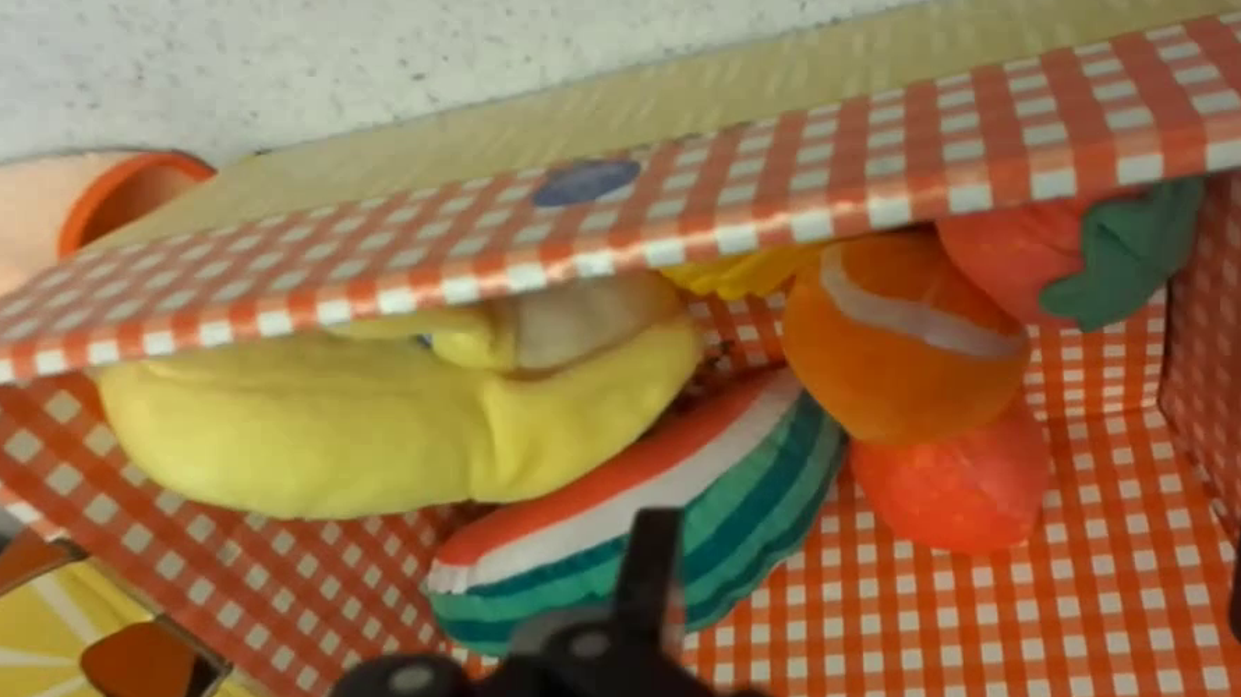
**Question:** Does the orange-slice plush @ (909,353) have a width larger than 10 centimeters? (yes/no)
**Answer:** no

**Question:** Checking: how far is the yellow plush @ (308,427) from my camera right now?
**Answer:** It's 19.7 centimeters away.

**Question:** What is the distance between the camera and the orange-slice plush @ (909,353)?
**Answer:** I'd estimate 22.3 centimeters.

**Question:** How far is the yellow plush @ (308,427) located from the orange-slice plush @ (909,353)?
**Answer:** About 12.3 centimeters, straight-line.

